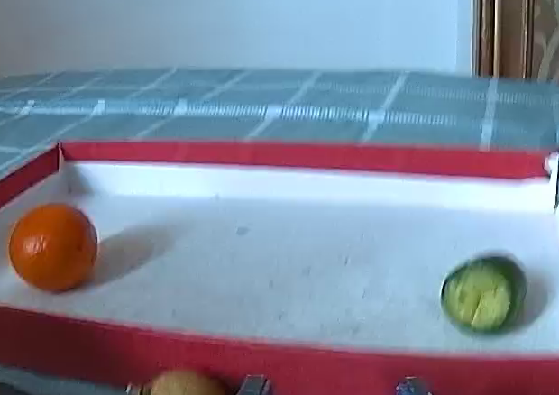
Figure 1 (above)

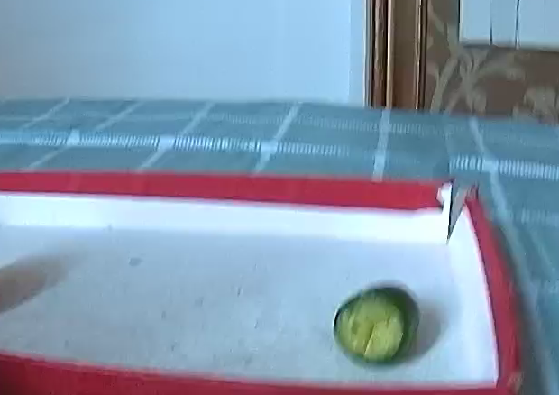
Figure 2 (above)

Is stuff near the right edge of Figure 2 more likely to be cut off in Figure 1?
Yes
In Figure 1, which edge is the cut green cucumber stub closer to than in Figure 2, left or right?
Right
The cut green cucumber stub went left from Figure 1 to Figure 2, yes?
Yes
